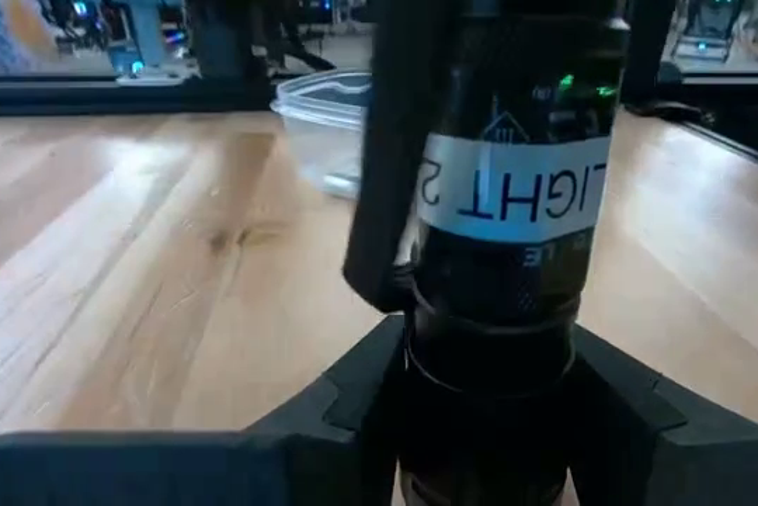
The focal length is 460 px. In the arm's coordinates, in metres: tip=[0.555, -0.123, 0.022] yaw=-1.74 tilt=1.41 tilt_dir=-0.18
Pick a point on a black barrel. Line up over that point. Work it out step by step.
Black barrel: pixel (506, 253)
Going straight down, the gripper lands at: (465, 432)
Gap right in the image ≈ 0.000 m
Gap up in the image ≈ -0.028 m, after correcting for the viewing angle (in raw pixels, the point is above the landing spot)
Image right, in the arm's axes = (cos(yaw), sin(yaw)) = (cos(-1.74), sin(-1.74)) = (-0.168, -0.986)
Image up, in the arm's axes = (-sin(yaw), cos(yaw)) = (0.986, -0.168)
Move = gap right × image right + gap up × image up = 0.000 × (-0.168, -0.986) + (-0.028) × (0.986, -0.168) = (-0.028, 0.005) m
New position = tip + move = (0.555, -0.123) + (-0.028, 0.005) = (0.527, -0.118) m
Length of the move = √((-0.028)² + 0.005²) = 0.028 m
Already lined up (within 0.02 m)? 0.028 ≥ 0.02, so no
